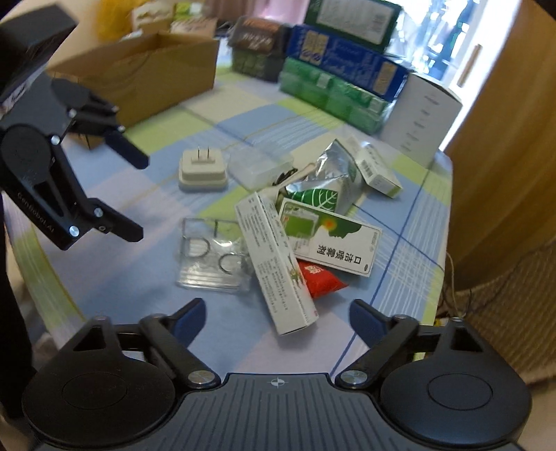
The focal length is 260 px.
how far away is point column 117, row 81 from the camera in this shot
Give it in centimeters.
It's 28.5cm away.
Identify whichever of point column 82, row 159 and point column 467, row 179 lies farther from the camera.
Point column 467, row 179, I'd say.
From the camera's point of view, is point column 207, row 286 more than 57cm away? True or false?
False
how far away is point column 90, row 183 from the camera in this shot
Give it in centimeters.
28.4cm, roughly.
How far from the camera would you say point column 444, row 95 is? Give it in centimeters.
37.5cm or so.
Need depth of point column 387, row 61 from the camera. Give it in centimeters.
Its depth is about 39.0cm.
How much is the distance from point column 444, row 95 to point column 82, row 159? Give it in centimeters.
Roughly 65.8cm in a straight line.
